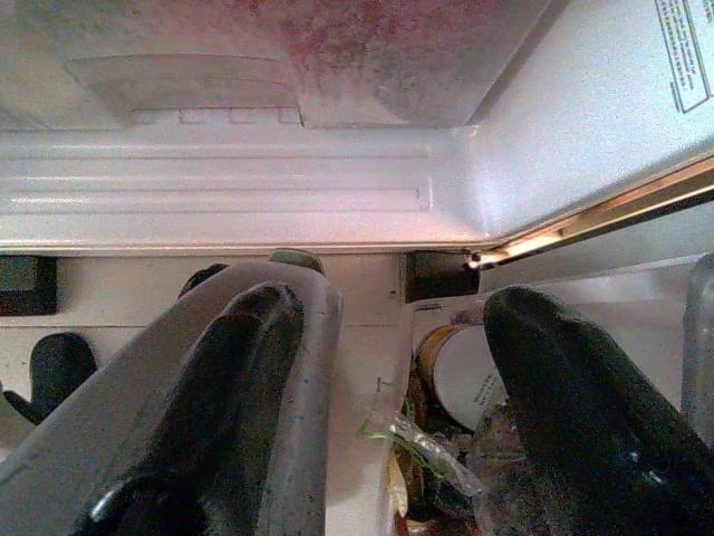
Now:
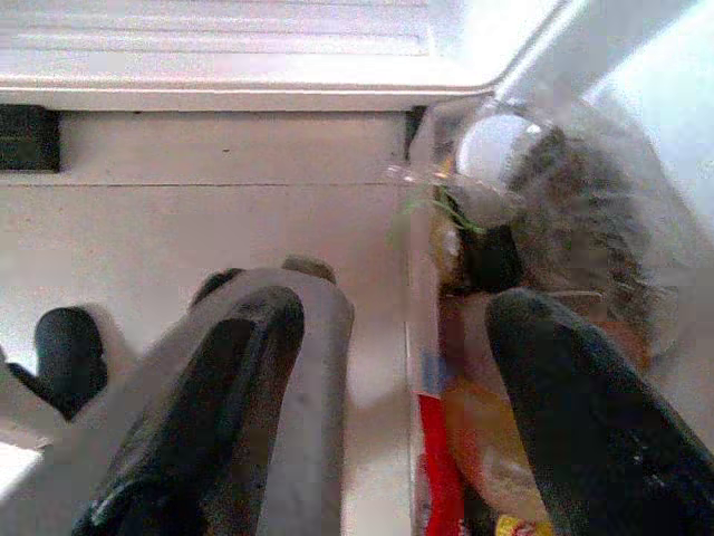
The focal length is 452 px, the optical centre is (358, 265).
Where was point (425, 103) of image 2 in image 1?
[425, 249]
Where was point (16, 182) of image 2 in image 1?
[15, 324]
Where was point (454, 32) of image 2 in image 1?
[454, 188]
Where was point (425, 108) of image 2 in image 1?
[427, 252]
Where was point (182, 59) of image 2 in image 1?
[178, 220]
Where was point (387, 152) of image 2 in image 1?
[387, 291]
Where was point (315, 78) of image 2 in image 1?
[312, 236]
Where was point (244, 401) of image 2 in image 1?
on the gripper
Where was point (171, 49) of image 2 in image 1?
[167, 210]
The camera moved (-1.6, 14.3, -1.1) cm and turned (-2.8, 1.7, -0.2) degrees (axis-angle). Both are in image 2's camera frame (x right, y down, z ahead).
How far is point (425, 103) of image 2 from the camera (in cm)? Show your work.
Match in image 1: (425, 249)
Lens distortion: small
Corrected for the turn = (425, 249) rotated by (2.8, -1.7, 0.2) degrees = (412, 227)
Shift in y = 227 − 103 = 124 px
Pixels from centre = 227 − 265 = -38 px
Depth = (focal length × move down − pixels from centre × move ahead) ÷ shift = (452 × 14.3 − (-38) × (-1.1)) ÷ 124 = (6463.6 − 41.8) ÷ 124 = 6421.8 ÷ 124 = 51.8 cm
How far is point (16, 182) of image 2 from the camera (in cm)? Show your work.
Match in image 1: (15, 324)
Lens distortion: small
Corrected for the turn = (15, 324) rotated by (2.8, -1.7, 0.2) degrees = (-5, 302)
Shift in y = 302 − 182 = 120 px
Pixels from centre = 302 − 265 = 37 px
Depth = (focal length × move down − pixels from centre × move ahead) ÷ shift = (452 × 14.3 − 37 × (-1.1)) ÷ 120 = (6463.6 − (-40.7)) ÷ 120 = 6504.3 ÷ 120 = 54.2 cm
